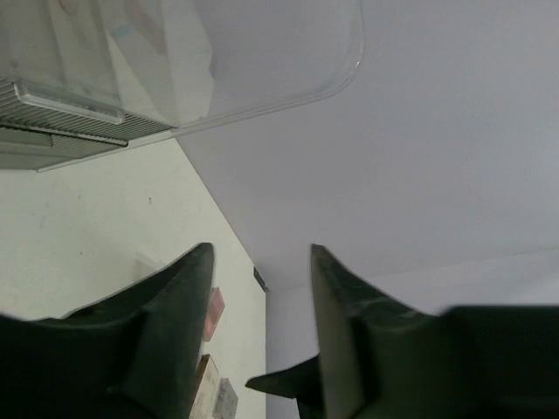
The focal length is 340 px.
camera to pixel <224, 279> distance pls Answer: 746 millimetres
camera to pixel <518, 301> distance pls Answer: 873 millimetres
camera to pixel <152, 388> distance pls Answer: 77 millimetres
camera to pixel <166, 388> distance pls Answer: 86 millimetres
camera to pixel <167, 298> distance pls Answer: 88 millimetres
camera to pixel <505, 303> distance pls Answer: 882 millimetres
